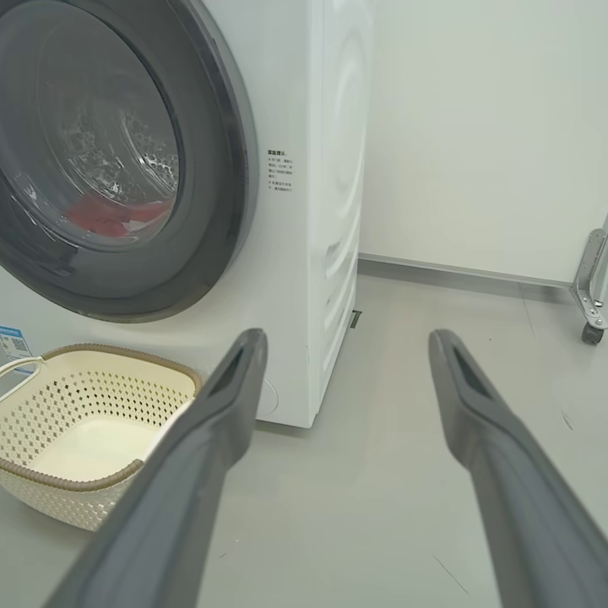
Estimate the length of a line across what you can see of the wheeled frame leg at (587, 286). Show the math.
Physical size ≈ 25.3 cm
Opposite edges: (587, 240), (589, 344)
Size in pixels = √((589 − 587)² + (344 − 240)²) = 104 px
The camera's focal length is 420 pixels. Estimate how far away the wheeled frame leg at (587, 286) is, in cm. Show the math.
Distance = focal length × physical size ÷ size in pixels = 420 × 25.3 ÷ 104 = 102.2 cm
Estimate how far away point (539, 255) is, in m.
1.043
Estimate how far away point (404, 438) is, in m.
0.723
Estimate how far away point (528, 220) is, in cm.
100.2
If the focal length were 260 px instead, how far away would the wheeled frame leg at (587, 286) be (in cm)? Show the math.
Distance = focal length × physical size ÷ size in pixels = 260 × 25.3 ÷ 104 = 63.2 cm
